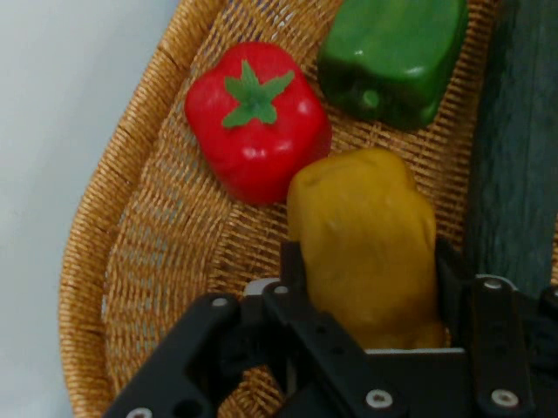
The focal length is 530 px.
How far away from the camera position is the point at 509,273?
0.20m

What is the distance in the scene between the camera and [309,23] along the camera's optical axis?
30.8cm

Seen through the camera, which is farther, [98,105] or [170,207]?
[98,105]

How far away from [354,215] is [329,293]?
0.03 meters

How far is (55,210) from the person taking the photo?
352 mm

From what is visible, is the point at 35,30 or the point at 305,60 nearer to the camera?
the point at 305,60

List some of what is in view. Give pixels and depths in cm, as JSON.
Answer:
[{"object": "green pepper", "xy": [391, 57], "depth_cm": 23.0}, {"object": "red pepper", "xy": [258, 122], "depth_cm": 23.8}, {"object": "yellow pepper", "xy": [361, 236], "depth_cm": 17.1}]

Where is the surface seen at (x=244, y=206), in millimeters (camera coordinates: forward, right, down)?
(287, -19, -1)

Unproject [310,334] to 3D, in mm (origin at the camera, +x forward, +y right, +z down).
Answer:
(116, 7, 28)

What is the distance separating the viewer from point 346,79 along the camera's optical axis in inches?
9.73

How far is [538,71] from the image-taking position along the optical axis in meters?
0.23

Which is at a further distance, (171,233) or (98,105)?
(98,105)

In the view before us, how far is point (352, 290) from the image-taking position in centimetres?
16.9

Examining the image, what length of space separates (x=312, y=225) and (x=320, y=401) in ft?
0.26

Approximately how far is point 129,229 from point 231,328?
5.75 inches

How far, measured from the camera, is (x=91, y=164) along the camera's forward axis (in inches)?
14.00

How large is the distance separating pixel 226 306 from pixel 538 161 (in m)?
0.15

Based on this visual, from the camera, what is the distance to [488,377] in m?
0.10
